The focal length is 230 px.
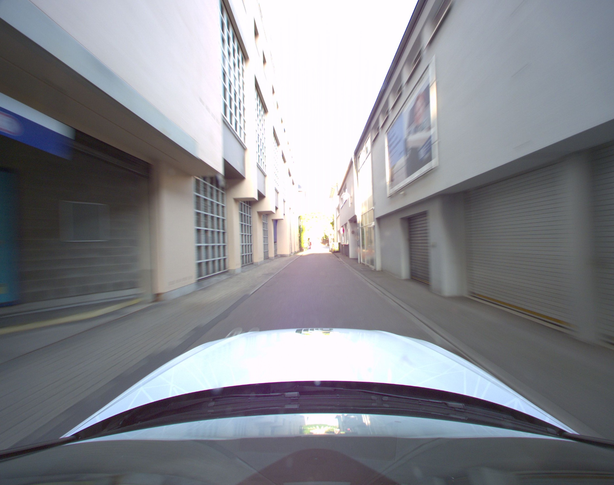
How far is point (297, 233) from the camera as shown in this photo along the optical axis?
35912 mm

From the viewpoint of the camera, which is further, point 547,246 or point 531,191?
point 531,191

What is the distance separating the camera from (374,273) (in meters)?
10.9

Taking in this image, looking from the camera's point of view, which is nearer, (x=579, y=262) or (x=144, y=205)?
(x=579, y=262)

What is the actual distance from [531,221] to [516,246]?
0.57 metres

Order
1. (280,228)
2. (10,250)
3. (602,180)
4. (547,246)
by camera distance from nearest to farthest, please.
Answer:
1. (602,180)
2. (547,246)
3. (10,250)
4. (280,228)

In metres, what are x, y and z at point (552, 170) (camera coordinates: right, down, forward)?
(3.81, -1.10, 3.63)

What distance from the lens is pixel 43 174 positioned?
187 inches

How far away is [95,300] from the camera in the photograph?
17.4ft

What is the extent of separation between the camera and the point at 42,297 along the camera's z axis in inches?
186

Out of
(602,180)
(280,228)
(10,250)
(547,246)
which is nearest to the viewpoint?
(602,180)

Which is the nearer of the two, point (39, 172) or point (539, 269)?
point (539, 269)

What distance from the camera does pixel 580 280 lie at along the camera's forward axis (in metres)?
3.13

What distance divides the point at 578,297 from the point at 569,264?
0.45m

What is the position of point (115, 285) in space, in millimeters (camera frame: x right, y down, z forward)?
(-4706, 1063, 5525)

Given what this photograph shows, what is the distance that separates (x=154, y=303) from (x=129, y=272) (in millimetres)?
977

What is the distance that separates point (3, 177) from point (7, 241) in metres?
1.23

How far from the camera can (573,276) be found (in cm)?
325

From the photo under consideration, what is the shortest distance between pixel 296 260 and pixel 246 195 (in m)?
9.80

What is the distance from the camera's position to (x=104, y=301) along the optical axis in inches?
213

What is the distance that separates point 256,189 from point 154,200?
6.19 m

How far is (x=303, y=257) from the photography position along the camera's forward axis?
24.7 meters

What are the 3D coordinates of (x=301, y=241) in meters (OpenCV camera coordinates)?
(-1.68, 0.15, 40.22)
